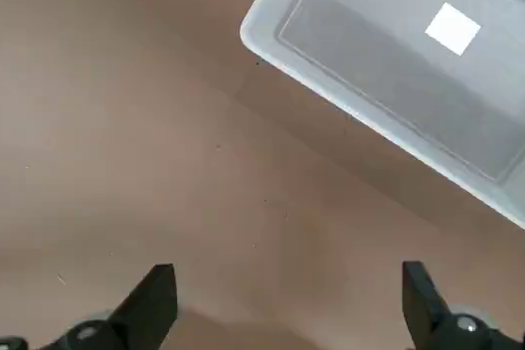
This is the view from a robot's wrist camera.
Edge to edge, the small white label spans 45 millimeters.
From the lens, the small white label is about 391 millimeters away.
